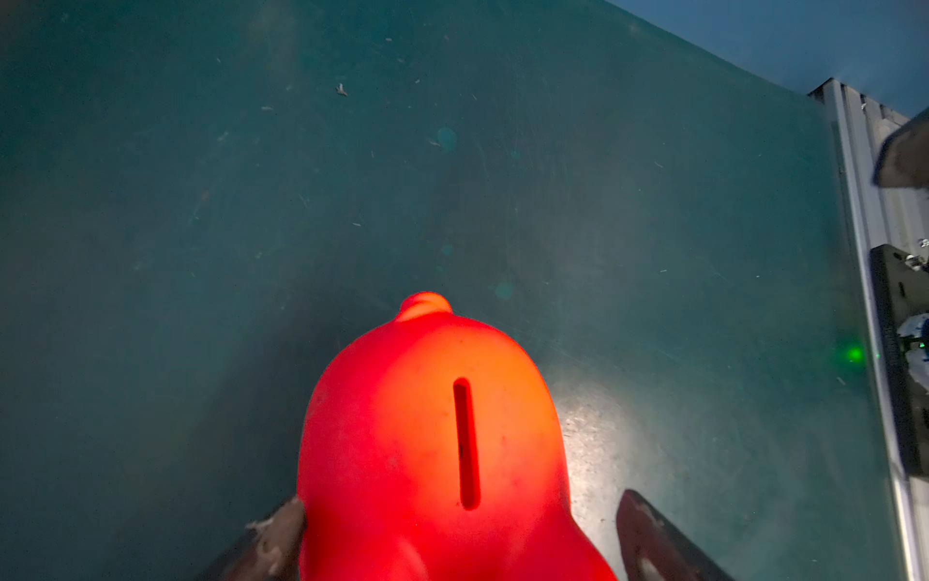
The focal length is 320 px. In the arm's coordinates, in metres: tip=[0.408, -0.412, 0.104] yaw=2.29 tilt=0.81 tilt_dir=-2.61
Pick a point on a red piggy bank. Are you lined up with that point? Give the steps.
Red piggy bank: pixel (433, 477)
Where the gripper would land, going straight down: (459, 485)
Offset right in the picture ≈ -0.009 m
Offset up in the picture ≈ 0.004 m
Picture right, in the arm's axes = (cos(yaw), sin(yaw)) = (cos(2.29), sin(2.29)) = (-0.659, 0.752)
Picture up, in the arm's axes = (-sin(yaw), cos(yaw)) = (-0.752, -0.659)
Move = offset right × picture right + offset up × picture up = -0.009 × (-0.659, 0.752) + 0.004 × (-0.752, -0.659) = (0.003, -0.009) m
Goal = tip + move = (0.408, -0.412) + (0.003, -0.009) = (0.411, -0.421) m
Distance to move = √(0.003² + (-0.009)²) = 0.009 m
Lined up (within 0.02 m)? 0.009 < 0.02, so yes
